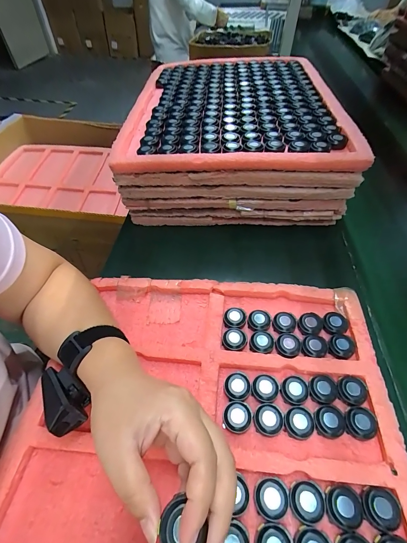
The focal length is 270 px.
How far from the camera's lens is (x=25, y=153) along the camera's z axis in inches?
35.85

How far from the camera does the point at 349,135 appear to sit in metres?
0.414

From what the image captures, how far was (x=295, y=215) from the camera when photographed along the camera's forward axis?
1.535 feet

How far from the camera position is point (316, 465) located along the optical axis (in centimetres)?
25.0

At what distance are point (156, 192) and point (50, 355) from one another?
27.6cm

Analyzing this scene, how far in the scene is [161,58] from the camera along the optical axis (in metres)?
1.956

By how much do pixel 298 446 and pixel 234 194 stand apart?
34.3 cm

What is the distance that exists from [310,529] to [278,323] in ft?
0.631

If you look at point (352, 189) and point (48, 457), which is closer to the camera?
point (48, 457)

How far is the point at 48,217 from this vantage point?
2.017 feet

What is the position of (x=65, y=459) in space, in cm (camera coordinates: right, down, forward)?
(-13.8, 18.7, 26.8)

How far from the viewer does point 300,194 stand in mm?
422

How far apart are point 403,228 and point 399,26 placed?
950mm

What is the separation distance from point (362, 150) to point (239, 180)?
176 millimetres

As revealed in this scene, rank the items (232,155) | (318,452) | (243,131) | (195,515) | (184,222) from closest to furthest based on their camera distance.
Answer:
(195,515) < (318,452) < (232,155) < (243,131) < (184,222)

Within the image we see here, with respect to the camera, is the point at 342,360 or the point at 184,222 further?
the point at 184,222

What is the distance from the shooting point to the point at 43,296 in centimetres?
30.6

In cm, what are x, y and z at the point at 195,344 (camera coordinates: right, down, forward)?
(-1.0, 9.0, 33.5)

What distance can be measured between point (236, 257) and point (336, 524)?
0.386 meters

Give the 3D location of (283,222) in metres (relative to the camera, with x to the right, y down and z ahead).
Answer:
(0.145, -0.089, 0.489)

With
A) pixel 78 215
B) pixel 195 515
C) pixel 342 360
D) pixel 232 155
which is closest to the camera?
pixel 195 515

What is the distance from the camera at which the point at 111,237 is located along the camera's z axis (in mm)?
650

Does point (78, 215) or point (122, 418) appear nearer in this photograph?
point (122, 418)
